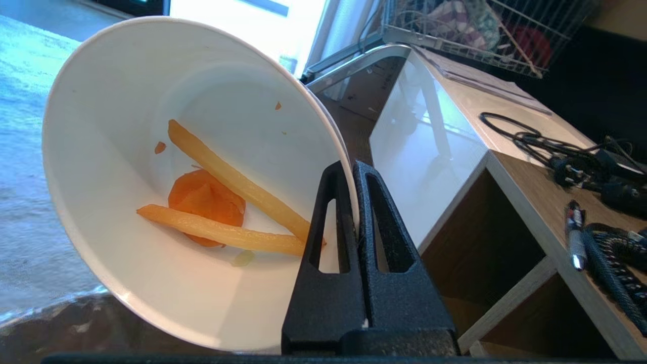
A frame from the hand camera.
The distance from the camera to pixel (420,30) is 87.2 centimeters.
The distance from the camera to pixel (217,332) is 13.9 centimeters.
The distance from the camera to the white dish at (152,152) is 15.8 centimeters.
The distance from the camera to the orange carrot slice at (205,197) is 15.9 centimeters.
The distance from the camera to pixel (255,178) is 15.6 centimeters.
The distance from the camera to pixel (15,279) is 51.5 centimeters.
